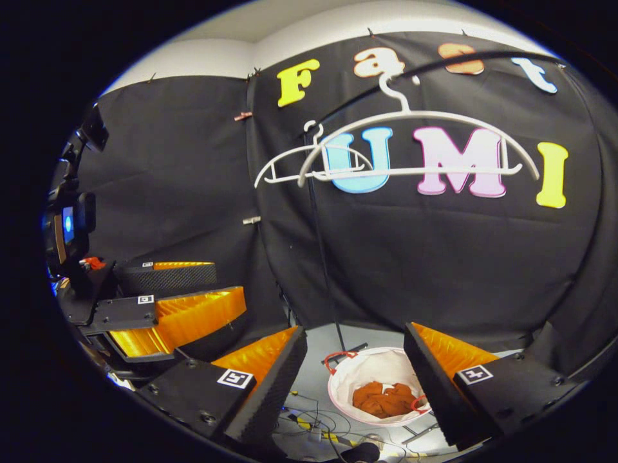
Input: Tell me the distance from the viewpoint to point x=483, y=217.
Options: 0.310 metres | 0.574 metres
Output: 0.574 metres
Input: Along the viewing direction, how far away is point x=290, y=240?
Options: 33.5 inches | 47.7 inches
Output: 47.7 inches
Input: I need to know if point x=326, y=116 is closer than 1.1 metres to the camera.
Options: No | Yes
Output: Yes
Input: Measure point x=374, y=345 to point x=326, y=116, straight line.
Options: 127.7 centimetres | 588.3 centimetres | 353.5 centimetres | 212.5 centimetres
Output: 127.7 centimetres
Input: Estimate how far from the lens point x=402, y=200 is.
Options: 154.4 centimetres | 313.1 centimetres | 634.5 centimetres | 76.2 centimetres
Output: 76.2 centimetres
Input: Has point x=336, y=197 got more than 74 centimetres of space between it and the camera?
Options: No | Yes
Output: Yes
